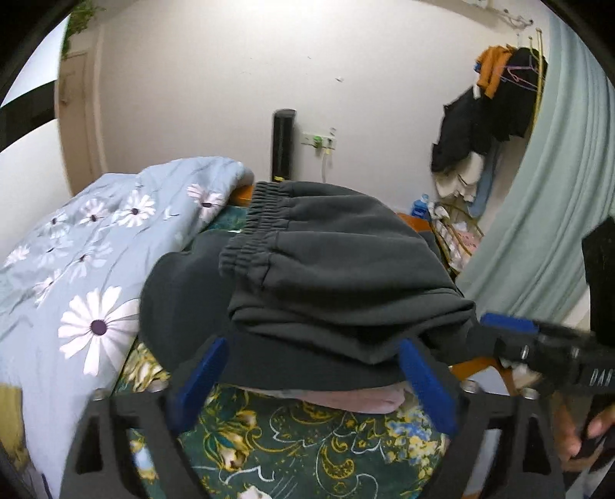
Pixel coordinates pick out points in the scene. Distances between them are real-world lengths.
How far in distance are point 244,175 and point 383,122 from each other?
1.136 meters

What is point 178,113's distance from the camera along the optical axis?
1.457 m

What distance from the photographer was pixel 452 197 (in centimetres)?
142.6

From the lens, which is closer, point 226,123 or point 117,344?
point 117,344

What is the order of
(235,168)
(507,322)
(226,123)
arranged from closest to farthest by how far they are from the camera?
(507,322)
(235,168)
(226,123)

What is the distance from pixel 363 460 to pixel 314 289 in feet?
0.900

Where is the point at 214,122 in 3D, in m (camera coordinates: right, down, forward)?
(-0.769, -1.172, 1.493)

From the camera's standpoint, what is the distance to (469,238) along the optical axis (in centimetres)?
131.7

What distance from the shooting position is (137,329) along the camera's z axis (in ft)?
1.133

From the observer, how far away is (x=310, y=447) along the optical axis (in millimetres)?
263

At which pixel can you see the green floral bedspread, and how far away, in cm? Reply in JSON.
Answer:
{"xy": [308, 441], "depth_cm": 26.9}

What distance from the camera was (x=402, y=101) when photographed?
118.8 cm

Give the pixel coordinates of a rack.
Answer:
[539,83]

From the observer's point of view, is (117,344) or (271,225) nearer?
(271,225)

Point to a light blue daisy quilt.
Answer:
(77, 276)

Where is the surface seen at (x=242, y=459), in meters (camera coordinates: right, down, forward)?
(-0.095, 0.261, 0.238)

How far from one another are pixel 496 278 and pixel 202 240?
3.769 feet

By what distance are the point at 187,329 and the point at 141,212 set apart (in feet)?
1.825

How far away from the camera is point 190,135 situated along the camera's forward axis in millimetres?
1583

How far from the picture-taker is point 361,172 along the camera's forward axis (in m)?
1.575
